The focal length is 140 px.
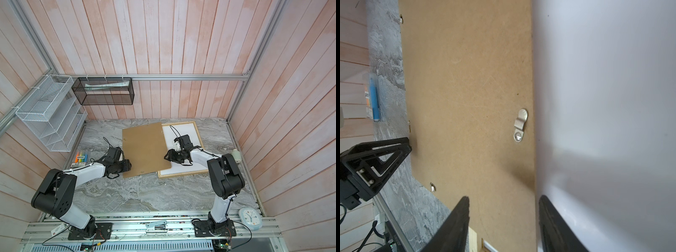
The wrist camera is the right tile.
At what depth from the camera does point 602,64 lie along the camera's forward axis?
0.092 m

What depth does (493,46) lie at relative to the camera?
0.115m

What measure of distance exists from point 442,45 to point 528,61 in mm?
120

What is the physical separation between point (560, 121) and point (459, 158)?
11.9 cm

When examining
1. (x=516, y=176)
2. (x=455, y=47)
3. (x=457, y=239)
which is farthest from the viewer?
(x=455, y=47)

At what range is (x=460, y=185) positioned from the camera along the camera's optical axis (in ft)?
0.558

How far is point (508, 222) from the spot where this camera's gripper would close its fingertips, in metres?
0.052

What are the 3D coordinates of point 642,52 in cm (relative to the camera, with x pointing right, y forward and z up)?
(7.6, 8.1, 3.9)

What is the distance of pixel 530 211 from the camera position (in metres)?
0.116

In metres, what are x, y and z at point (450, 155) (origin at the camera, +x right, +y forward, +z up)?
(-0.073, 0.177, -0.035)

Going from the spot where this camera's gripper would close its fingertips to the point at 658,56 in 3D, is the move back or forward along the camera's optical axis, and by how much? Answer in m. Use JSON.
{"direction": "back", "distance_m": 0.017}

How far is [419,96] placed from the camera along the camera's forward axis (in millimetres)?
220

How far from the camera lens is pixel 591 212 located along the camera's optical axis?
4.16 inches

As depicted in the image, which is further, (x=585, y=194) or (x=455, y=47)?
(x=455, y=47)

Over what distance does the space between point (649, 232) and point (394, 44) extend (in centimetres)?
46.9

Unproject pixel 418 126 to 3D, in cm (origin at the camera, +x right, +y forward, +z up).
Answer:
(-15.4, 23.7, -0.1)

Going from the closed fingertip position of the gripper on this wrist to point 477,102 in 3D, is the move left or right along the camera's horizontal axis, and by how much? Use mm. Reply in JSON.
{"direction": "left", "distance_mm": 26}

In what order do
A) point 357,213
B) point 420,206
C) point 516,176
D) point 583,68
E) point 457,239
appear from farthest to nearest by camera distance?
point 357,213 → point 420,206 → point 516,176 → point 583,68 → point 457,239

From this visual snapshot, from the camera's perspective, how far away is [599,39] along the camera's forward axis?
0.299ft

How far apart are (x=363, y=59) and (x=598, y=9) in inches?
28.69

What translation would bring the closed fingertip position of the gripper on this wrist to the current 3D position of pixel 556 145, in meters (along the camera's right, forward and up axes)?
(0.043, 0.020, 0.035)

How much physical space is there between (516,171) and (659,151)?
8.9cm

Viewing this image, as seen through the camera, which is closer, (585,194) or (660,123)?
(660,123)

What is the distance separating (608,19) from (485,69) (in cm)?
9.2

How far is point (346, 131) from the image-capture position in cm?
49.5

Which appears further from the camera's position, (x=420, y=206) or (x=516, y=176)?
(x=420, y=206)

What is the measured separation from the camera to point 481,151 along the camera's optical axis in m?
0.141
